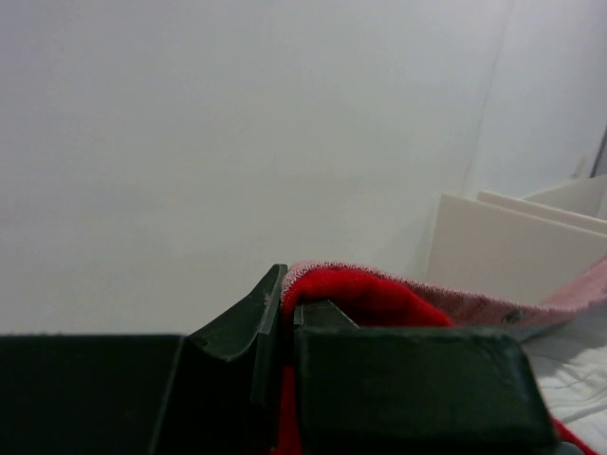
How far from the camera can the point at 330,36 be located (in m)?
0.649

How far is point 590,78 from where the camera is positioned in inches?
52.32

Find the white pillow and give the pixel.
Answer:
(574,370)

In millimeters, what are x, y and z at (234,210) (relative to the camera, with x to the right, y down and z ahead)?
(-126, -38, 654)

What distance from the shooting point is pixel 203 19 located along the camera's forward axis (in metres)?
0.523

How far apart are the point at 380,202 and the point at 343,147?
0.610 feet

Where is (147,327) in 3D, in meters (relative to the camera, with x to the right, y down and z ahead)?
(-0.272, 0.163, 0.632)

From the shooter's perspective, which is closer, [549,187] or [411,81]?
[411,81]

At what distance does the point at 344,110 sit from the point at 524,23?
2.133ft

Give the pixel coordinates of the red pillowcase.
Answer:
(370, 300)

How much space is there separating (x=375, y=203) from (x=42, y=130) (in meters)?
0.637

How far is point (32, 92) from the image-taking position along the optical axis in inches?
17.38

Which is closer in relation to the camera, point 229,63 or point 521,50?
point 229,63

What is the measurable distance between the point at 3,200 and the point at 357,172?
1.969 feet

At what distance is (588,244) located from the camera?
77.7 cm

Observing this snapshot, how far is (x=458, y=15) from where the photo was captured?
0.816 metres

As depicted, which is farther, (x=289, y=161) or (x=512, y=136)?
(x=512, y=136)

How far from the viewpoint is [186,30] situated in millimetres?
514

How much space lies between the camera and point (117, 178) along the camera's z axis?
1.725 feet
